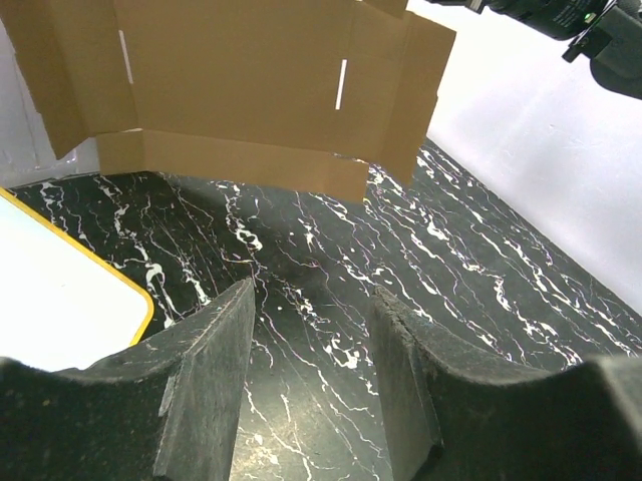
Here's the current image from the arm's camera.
Can you estimate how far pixel 449,344 is from pixel 178,226? I need it in cm. Answer: 46
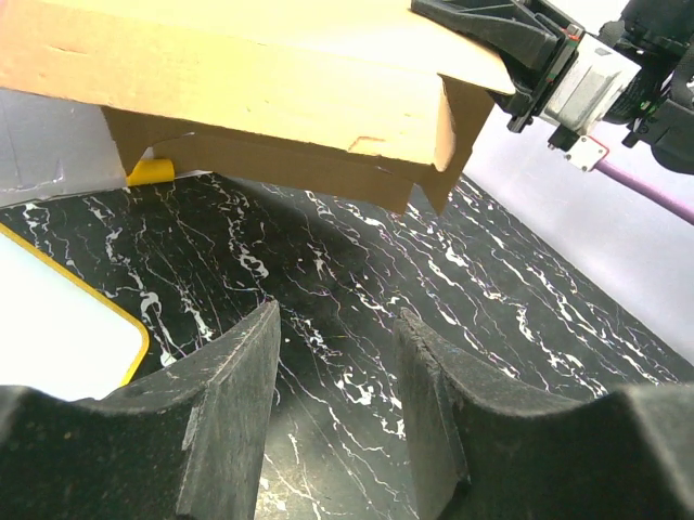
Can you estimate how far pixel 595,295 is from pixel 572,366? I need it in cm. Answer: 21
